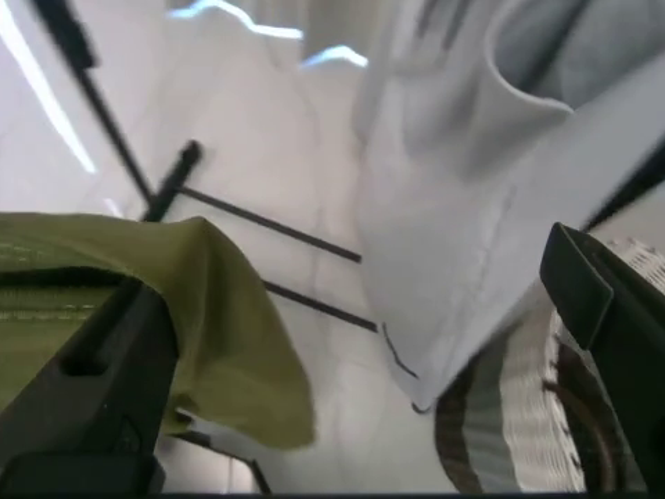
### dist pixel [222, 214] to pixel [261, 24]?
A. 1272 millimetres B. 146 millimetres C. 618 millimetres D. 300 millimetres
C

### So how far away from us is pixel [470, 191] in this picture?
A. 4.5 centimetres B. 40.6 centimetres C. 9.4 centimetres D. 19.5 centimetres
B

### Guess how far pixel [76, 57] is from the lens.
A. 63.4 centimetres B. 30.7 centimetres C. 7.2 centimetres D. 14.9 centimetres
A

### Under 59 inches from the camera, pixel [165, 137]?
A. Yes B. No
A

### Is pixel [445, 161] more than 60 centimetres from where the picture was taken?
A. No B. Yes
A

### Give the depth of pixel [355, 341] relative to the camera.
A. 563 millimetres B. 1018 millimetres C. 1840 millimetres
B

